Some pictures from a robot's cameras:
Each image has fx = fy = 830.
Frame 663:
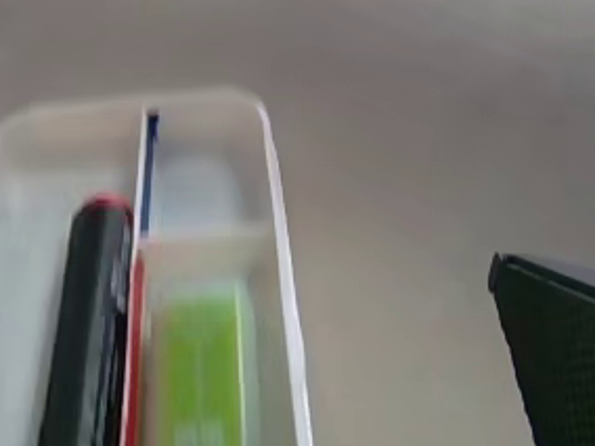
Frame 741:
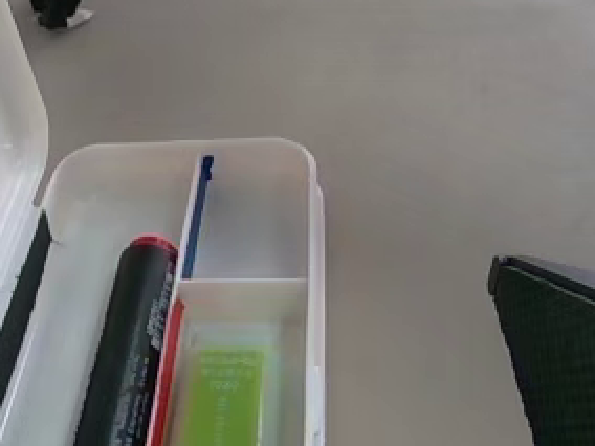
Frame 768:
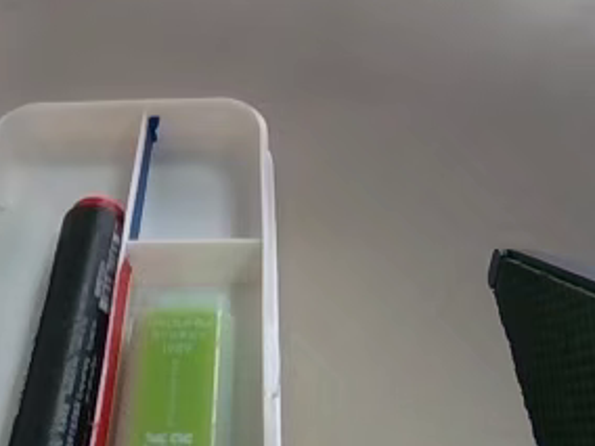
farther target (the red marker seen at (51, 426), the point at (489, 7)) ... The point at (489, 7).
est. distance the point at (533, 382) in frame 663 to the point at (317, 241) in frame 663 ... 11.6cm.
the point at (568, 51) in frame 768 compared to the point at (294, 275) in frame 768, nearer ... The point at (294, 275) in frame 768.
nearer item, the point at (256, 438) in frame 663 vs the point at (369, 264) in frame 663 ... The point at (256, 438) in frame 663.
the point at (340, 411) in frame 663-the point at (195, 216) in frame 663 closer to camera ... The point at (340, 411) in frame 663.
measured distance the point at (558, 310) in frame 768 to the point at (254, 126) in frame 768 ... 14.8cm.
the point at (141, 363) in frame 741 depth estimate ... 18.9cm.
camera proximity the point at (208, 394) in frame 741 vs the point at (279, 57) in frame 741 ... The point at (208, 394) in frame 741.
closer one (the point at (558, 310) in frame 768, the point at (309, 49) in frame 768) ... The point at (558, 310) in frame 768.
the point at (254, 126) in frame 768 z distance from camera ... 23.2cm.
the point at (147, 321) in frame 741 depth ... 19.6cm.
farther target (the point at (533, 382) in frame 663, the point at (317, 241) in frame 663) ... The point at (317, 241) in frame 663.
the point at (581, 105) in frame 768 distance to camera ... 26.1cm.
